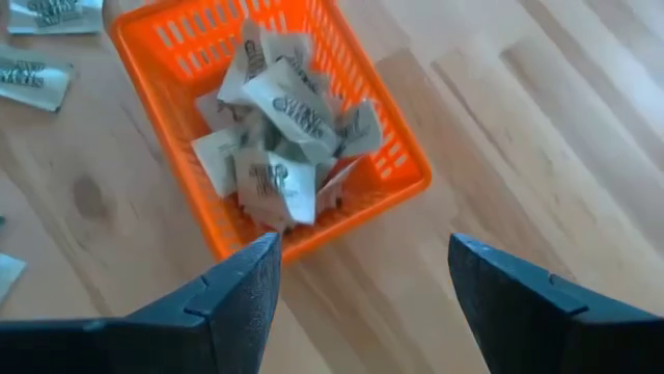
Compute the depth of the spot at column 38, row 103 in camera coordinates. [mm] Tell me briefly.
Approximately 220 mm.

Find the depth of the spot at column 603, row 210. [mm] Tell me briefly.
The spot at column 603, row 210 sits about 231 mm away.

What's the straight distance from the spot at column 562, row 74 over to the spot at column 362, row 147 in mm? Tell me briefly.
Around 174 mm, point to point.

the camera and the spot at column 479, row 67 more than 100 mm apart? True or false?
True.

